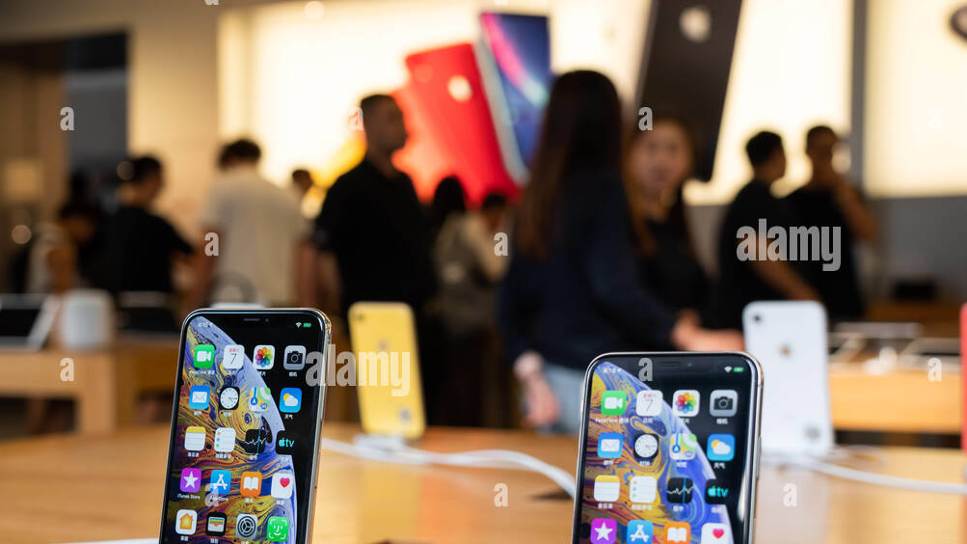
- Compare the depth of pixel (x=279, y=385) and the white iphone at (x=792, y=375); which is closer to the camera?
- pixel (x=279, y=385)
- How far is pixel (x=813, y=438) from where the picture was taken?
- 158.4 cm
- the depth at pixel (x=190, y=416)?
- 103.3 cm
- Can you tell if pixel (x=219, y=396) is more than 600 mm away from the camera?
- yes
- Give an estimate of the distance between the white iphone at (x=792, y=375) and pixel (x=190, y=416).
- 73.4 cm
